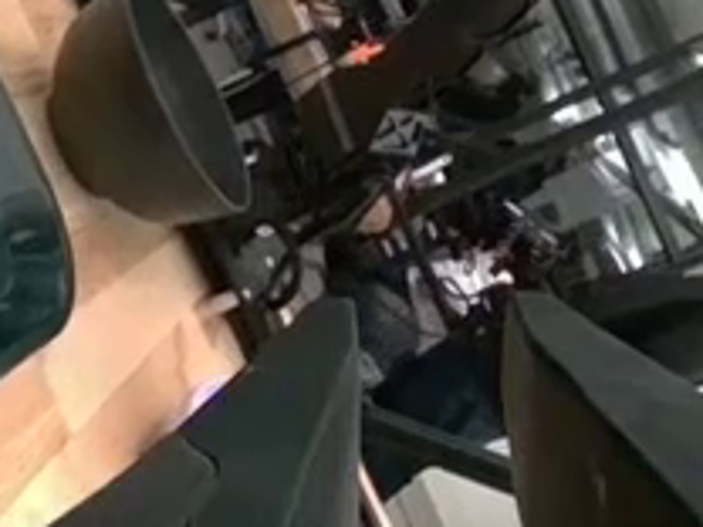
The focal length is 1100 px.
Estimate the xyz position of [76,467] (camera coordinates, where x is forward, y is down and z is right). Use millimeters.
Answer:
(486, 88, -120)

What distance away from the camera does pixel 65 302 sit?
48.3 cm

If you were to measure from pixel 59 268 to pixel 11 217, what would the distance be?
33mm

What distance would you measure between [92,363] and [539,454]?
1.558 feet

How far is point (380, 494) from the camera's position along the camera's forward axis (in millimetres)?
1018

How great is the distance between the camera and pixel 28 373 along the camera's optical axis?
478 mm

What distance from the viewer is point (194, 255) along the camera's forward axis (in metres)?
0.778

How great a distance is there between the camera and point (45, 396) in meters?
0.483

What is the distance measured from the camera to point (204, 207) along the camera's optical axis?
0.618 m

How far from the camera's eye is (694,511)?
0.066 m

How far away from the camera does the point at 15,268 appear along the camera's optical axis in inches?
19.22

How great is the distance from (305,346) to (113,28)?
523 mm

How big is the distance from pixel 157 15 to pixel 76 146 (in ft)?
0.378

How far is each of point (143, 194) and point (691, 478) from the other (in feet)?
1.825

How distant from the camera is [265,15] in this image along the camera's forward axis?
223.4 centimetres

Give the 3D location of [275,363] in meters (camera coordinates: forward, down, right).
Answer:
(0.089, 0.008, -0.006)

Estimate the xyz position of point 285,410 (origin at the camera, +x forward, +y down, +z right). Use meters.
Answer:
(0.080, 0.010, -0.005)
